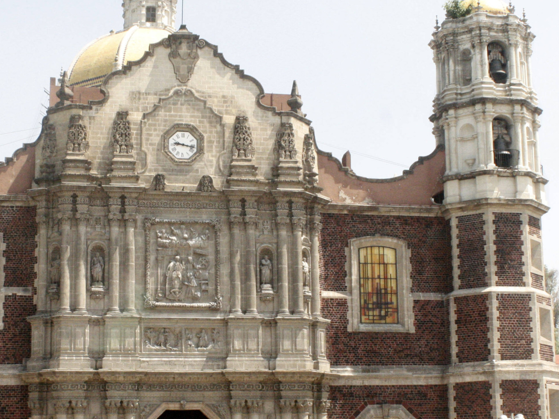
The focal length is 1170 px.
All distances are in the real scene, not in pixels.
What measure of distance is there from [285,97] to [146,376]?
35.8ft

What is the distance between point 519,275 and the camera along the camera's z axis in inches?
1535

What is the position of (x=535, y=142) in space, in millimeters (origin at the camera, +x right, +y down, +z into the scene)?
(8836, -2309, 41617)

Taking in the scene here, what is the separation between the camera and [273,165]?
126ft

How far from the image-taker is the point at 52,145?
37929mm

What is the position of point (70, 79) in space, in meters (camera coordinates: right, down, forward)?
(-9.83, -6.14, 54.84)

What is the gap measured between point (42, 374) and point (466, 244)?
14652mm

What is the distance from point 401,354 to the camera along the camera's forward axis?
3916cm

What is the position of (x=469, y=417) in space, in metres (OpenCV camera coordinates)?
(6.12, 6.73, 38.32)

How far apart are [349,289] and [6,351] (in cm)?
1145

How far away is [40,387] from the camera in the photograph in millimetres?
35942

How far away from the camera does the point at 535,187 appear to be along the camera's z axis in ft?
134

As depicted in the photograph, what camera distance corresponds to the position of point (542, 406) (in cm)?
3805

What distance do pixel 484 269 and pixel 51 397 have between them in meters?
14.7

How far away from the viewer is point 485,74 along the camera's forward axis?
4117 cm

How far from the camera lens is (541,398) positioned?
3812cm

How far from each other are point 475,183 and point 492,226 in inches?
64.8

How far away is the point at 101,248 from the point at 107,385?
14.2 feet
